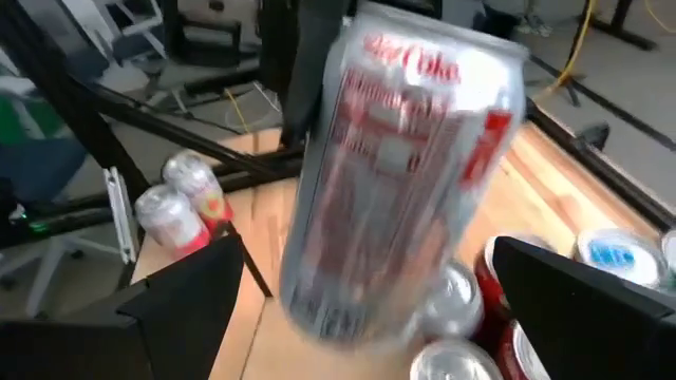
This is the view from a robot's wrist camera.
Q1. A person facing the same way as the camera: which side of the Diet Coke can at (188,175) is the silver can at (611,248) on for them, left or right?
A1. right

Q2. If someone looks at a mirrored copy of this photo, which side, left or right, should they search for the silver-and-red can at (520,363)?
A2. left

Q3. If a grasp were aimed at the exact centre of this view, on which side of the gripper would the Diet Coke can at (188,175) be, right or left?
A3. left

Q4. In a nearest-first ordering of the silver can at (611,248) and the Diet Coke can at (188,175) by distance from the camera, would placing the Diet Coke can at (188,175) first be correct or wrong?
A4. wrong

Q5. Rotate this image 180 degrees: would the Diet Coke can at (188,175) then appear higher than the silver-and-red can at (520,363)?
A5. no

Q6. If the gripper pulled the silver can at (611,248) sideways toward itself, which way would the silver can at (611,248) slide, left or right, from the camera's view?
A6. left

